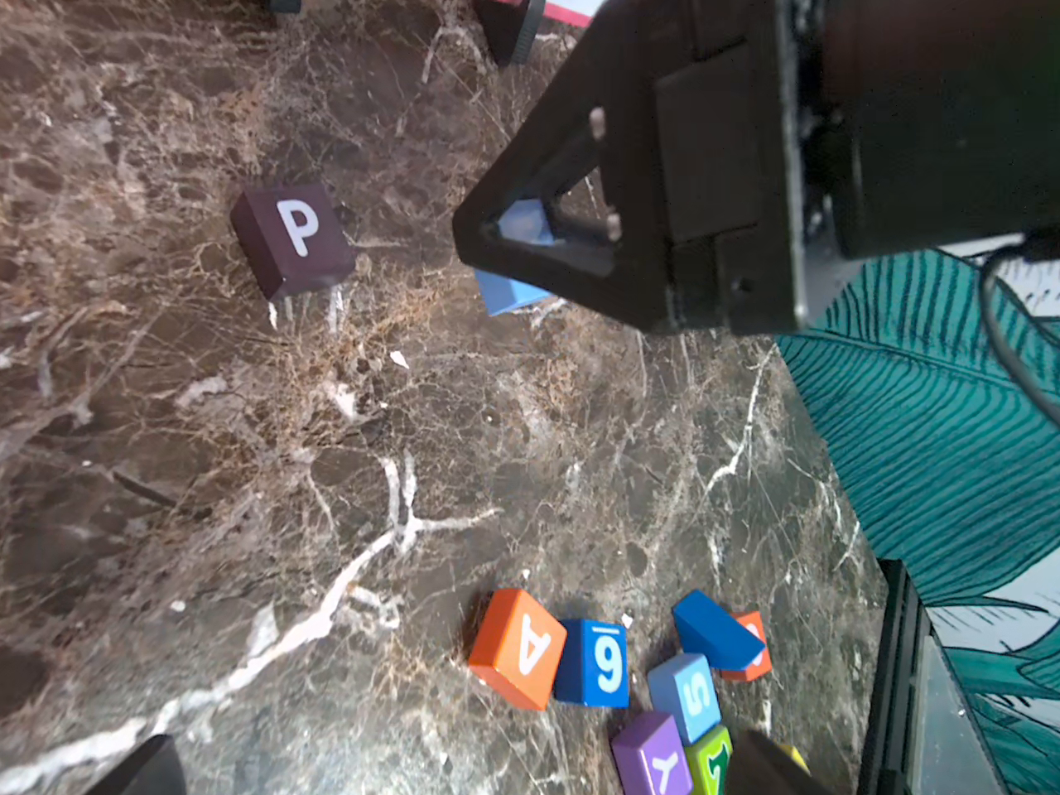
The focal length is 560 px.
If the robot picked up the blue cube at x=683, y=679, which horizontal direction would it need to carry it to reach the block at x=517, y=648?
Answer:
left
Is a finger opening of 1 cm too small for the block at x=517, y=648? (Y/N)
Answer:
Y
